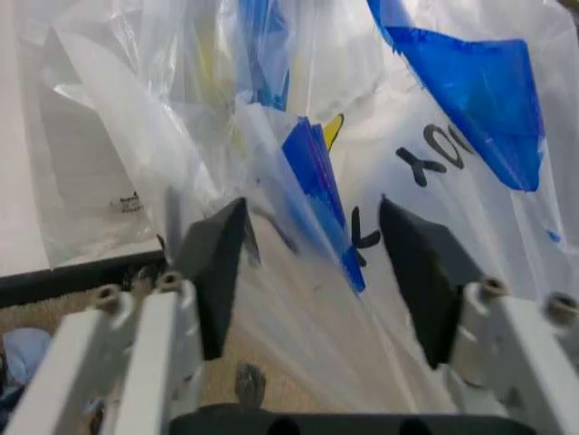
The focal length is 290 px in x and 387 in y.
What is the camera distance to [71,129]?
0.224 metres

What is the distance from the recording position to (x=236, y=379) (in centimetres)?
51.2

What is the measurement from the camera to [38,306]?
1.325ft

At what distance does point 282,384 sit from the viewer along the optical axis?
53.0 centimetres

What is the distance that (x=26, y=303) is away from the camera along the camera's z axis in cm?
39.6

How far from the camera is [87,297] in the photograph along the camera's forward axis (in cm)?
44.2

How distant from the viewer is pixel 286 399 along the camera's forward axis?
1.760 feet

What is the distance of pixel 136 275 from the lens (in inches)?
18.56

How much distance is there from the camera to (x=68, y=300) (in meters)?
0.428
